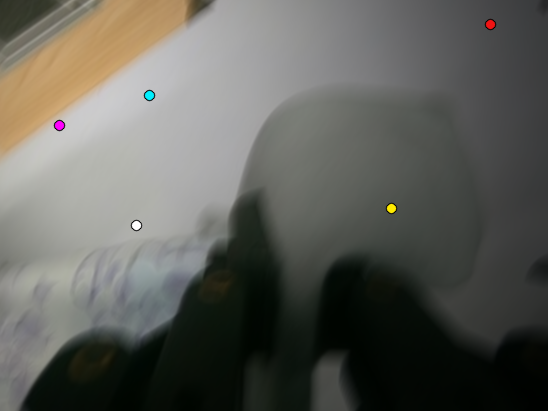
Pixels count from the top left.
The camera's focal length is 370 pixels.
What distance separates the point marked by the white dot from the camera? 13.1 in.
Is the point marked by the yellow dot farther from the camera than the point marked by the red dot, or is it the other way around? The point marked by the red dot.
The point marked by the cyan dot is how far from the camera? 14.1 in.
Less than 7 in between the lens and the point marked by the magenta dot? No.
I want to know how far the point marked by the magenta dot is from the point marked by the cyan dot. 3.7 in.
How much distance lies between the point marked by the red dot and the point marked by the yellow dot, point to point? 15.1 in.
